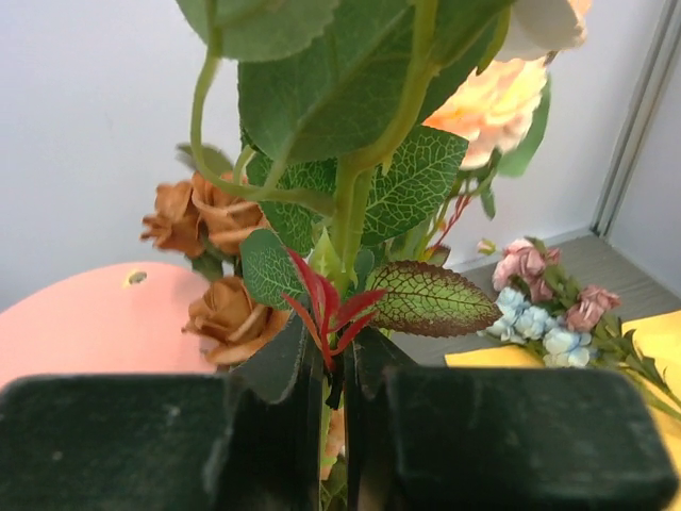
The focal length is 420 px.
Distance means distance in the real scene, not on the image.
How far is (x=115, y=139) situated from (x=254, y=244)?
1.535ft

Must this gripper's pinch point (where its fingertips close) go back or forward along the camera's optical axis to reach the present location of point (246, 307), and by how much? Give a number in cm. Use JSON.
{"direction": "forward", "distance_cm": 6.7}

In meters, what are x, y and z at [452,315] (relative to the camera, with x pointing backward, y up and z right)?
(-0.117, -0.016, 0.031)

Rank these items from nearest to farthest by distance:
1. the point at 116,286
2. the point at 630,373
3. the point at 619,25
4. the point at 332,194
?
the point at 332,194 → the point at 116,286 → the point at 630,373 → the point at 619,25

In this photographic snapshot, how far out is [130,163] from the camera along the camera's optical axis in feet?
1.753

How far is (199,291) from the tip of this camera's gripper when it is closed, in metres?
0.153

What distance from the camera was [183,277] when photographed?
0.289m

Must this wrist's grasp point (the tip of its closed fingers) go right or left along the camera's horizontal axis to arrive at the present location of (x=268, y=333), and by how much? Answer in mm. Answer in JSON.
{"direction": "left", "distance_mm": 35}

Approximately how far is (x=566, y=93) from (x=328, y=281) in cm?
70.0

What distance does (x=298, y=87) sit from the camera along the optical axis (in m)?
0.080

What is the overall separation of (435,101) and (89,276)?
11.80 inches

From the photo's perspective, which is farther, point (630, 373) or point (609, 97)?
point (609, 97)

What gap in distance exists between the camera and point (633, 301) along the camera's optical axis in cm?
68.2

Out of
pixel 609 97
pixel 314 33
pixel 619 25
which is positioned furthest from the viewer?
pixel 609 97

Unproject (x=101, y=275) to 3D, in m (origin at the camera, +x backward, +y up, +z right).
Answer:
(-0.303, -0.013, -0.175)

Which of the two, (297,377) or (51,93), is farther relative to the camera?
(51,93)

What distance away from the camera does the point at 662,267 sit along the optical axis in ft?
2.454

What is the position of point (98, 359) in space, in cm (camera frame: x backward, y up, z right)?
(-23.9, -5.9, -14.0)

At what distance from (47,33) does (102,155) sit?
0.452 ft

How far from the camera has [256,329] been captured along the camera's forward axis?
0.214 metres

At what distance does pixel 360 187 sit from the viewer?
105 millimetres

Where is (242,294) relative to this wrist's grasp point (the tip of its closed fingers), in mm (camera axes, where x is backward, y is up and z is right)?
(-67, -1, -48)

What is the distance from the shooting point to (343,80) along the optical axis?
7.8cm

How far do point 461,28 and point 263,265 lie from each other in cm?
9.4

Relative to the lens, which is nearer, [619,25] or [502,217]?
[619,25]

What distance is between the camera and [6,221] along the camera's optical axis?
53.4 cm

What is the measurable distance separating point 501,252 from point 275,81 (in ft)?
2.597
